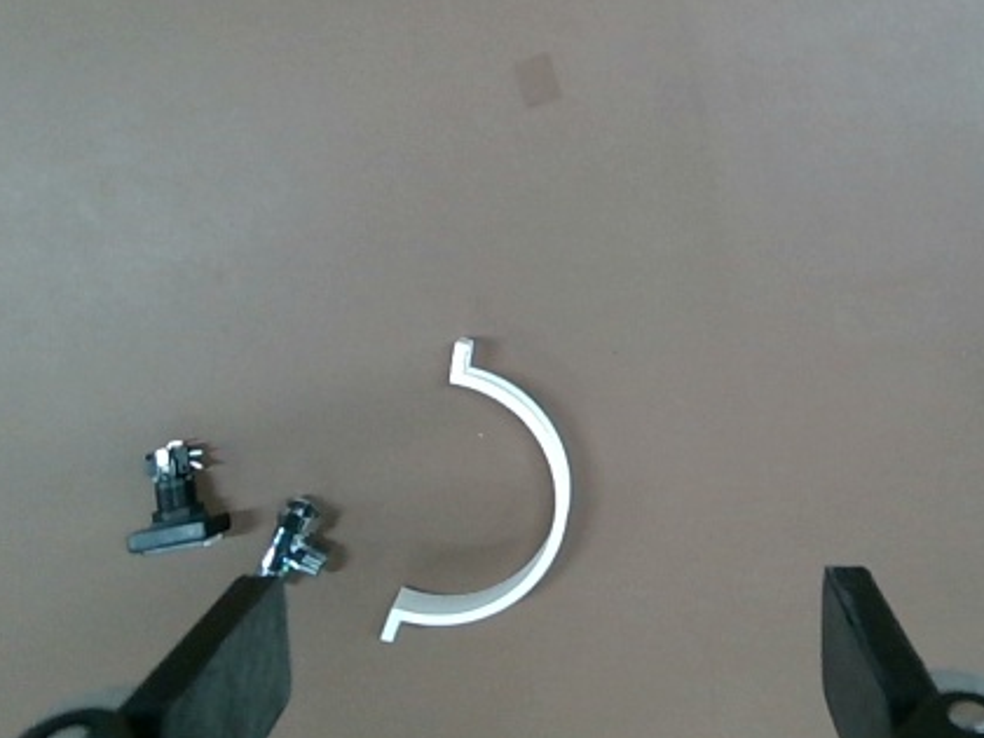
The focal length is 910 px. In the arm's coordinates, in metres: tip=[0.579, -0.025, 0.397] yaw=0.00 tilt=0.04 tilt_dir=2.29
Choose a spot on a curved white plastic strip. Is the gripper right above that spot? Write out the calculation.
Curved white plastic strip: pixel (418, 607)
Where the gripper would land: (617, 310)
Error right in the image ~ -0.128 m
Error up in the image ~ -0.183 m
Image right, in the arm's axes = (cos(yaw), sin(yaw)) = (cos(0.00), sin(0.00)) = (1.000, 0.000)
Image up, in the arm's axes = (-sin(yaw), cos(yaw)) = (0.000, 1.000)
Move = error right * image right + error up * image up = -0.128 * (1.000, 0.000) + (-0.183) * (0.000, 1.000) = (-0.128, -0.183) m
New position = tip + move = (0.579, -0.025) + (-0.128, -0.183) = (0.451, -0.208) m
Length of the move = sqrt((-0.128)**2 + (-0.183)**2) = 0.223 m
Lined up (within 0.02 m)? 0.223 >= 0.02, so no
